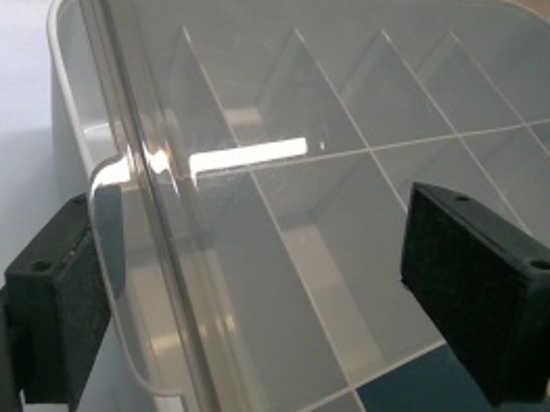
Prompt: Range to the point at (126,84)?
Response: 75 mm.

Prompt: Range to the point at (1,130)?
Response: 191 mm.

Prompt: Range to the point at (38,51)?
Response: 222 mm.

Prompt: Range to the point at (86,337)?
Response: 74 mm.

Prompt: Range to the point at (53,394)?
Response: 68 mm.

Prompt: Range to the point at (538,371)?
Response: 78 mm.

